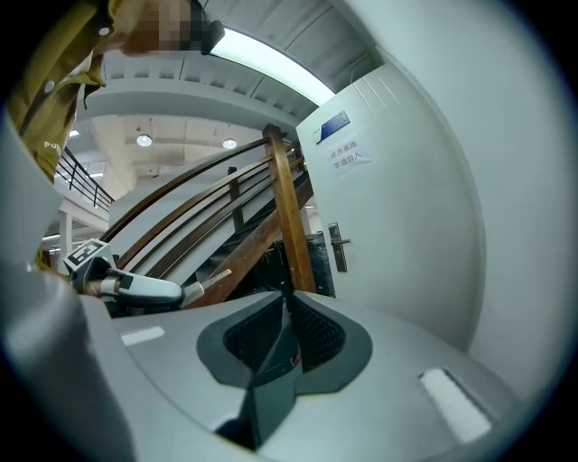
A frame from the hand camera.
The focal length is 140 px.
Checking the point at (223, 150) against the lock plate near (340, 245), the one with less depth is the lock plate near (340, 245).
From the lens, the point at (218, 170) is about 2.42 m away.
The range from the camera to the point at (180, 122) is 1.86 m.
